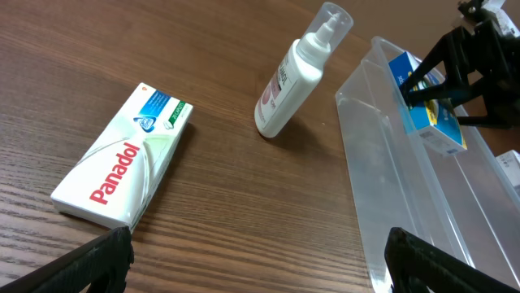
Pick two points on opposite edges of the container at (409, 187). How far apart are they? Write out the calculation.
Real span ≈ 16.0 cm
Edge pixels: (351, 181), (491, 154)
Apparent span = √((491 − 351)² + (181 − 154)²) = 143 px
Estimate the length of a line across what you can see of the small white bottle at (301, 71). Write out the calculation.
Real span ≈ 3.9 cm
Edge pixels: (283, 60), (318, 81)
Apparent span = √((318 − 283)² + (81 − 60)²) = 41 px
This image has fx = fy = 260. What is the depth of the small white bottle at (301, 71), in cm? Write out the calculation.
Distance = focal length × real span / apparent span = 260 × 3.9 / 41 = 24.7 cm
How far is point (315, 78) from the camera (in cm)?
23.5
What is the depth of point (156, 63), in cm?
29.2
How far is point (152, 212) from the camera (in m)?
0.20
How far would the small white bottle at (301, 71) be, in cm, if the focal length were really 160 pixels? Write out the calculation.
Distance = focal length × real span / apparent span = 160 × 3.9 / 41 = 15.2 cm
